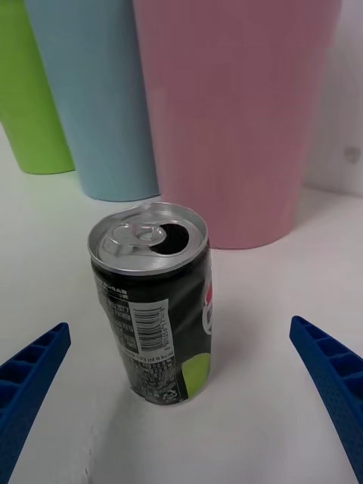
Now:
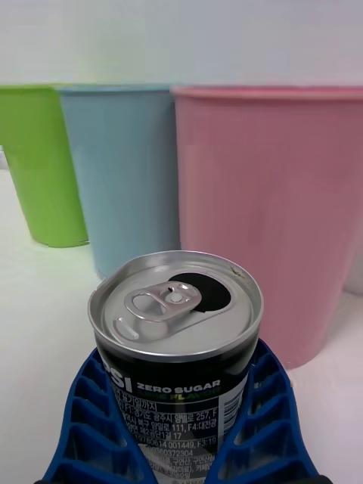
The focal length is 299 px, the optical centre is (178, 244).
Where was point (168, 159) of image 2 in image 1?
[133, 53]
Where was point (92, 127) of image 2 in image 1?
[55, 22]
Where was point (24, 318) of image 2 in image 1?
[15, 228]
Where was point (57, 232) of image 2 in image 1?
[44, 160]
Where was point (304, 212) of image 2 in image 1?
[250, 63]
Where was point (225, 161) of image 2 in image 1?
[172, 17]
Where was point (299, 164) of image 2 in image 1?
[239, 5]
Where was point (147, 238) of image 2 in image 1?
[123, 143]
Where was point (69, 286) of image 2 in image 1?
[57, 204]
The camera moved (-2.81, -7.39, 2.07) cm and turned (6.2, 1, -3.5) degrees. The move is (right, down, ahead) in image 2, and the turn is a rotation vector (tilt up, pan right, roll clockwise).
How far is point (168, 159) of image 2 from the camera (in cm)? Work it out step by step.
Same point in image 1: (133, 53)
Lens distortion: small
Without the rotation = (133, 53) rotated by (-6.2, -1, 3.5) degrees = (141, 93)
Shift in y = 93 − 159 = -66 px
Pixels from centre = 93 − 244 = -151 px
Depth = (focal length × move down − pixels from centre × move ahead) / shift = (299 × (-7.39) − (-151) × 2.07) / (-66) = (-2209.61 − (-312.57)) / (-66) = -1897.04 / (-66) = 28.7 cm
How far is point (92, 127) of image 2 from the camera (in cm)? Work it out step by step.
Same point in image 1: (55, 22)
Lens distortion: too large to triangulate
Estimated depth ≈ 26.7 cm
